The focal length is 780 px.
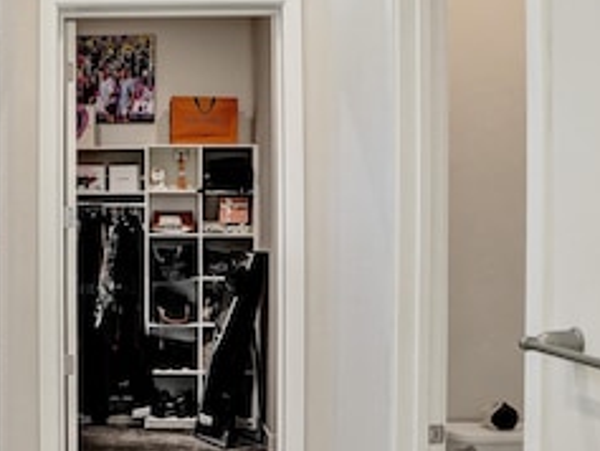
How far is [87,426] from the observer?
5206 millimetres

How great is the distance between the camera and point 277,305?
285 cm

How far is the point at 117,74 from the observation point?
5330mm

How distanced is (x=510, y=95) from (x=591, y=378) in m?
1.76

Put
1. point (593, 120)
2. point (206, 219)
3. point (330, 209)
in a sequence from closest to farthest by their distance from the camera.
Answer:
point (593, 120) → point (330, 209) → point (206, 219)

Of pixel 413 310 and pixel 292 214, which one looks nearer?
pixel 413 310

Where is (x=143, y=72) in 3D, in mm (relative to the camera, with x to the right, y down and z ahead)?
(-1091, -1059, 5369)

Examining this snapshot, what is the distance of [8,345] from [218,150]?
315 centimetres

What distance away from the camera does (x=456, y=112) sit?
2781mm

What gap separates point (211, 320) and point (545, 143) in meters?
4.33

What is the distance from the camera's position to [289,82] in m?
2.79

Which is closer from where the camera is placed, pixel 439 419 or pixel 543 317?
pixel 543 317

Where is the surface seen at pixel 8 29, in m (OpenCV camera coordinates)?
(-0.92, -0.63, 2.38)

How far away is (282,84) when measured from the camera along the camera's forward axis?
2805 mm

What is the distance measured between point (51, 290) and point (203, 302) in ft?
9.38

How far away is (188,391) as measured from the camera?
5445mm

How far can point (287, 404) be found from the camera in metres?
2.74

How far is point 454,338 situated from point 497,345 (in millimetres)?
140

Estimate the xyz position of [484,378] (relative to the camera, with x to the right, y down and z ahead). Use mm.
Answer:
(571, 503, 2741)

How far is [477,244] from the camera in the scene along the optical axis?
109 inches

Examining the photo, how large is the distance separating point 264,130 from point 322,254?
2638mm

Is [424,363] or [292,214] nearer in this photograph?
[424,363]

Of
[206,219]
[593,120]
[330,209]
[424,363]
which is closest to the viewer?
[593,120]
